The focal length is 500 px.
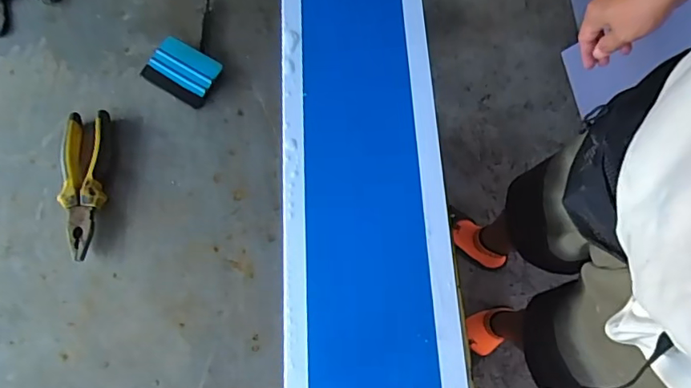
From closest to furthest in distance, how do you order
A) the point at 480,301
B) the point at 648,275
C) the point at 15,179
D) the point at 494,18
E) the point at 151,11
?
the point at 648,275 → the point at 15,179 → the point at 151,11 → the point at 480,301 → the point at 494,18

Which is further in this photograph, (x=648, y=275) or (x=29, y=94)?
(x=29, y=94)

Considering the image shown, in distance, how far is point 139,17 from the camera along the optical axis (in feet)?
2.324

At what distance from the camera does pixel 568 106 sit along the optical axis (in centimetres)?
148.8

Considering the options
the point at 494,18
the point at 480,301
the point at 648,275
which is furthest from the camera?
the point at 494,18

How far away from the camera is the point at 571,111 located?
147.6 centimetres

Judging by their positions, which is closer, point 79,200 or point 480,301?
point 79,200

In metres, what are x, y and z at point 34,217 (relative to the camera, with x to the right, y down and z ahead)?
(-0.383, 0.029, 0.614)

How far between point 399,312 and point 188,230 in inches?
10.73

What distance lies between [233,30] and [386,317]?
0.437 m

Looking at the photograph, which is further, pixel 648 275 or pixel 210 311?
pixel 210 311

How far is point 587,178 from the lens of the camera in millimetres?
499

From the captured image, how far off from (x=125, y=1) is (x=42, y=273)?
39.4 centimetres

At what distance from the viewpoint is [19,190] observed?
62.2cm

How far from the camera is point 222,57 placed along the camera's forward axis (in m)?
0.677

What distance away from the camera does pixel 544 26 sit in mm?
1621

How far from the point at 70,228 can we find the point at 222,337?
22.4cm

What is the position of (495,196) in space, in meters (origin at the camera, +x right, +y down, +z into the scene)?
(0.421, 0.008, 1.401)

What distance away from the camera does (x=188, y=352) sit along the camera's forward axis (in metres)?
0.561

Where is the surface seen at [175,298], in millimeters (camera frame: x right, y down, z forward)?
(-197, 122, 579)

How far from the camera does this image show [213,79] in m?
0.664

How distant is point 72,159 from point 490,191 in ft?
3.592

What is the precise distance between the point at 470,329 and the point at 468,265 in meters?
0.191
